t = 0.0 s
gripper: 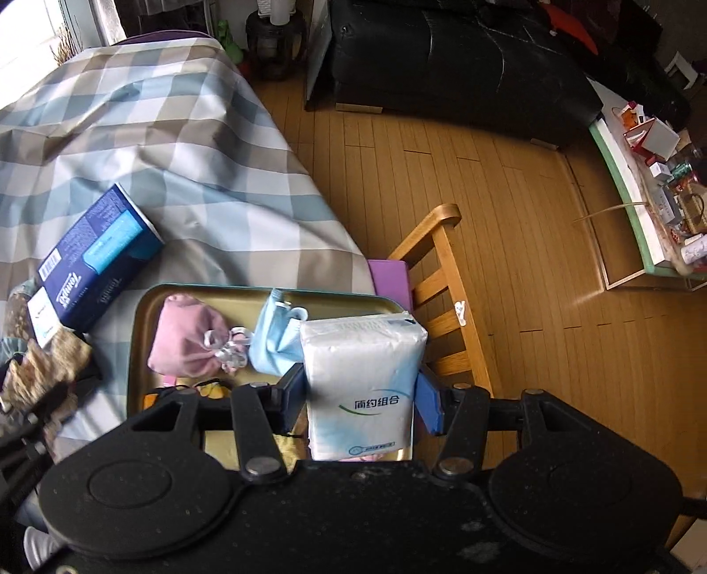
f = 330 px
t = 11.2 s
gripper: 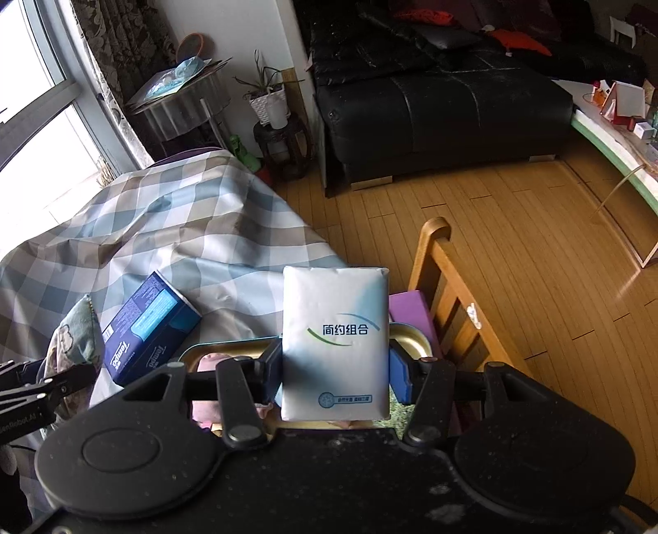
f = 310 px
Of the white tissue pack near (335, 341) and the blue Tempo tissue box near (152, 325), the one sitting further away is the blue Tempo tissue box.
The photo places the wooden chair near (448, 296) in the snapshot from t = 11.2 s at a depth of 32.5 cm.
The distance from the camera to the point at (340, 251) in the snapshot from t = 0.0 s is 37.8 cm.
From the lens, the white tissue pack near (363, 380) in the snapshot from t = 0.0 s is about 12.3 cm away.
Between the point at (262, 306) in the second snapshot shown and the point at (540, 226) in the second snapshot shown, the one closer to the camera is the point at (262, 306) in the second snapshot shown.
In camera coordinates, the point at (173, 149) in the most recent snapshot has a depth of 90.6 cm.
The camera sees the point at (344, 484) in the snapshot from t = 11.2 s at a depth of 4.4 cm.
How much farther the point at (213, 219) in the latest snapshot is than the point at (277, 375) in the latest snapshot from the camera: 41.9 cm.
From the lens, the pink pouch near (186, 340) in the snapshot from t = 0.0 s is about 27.4 cm away.
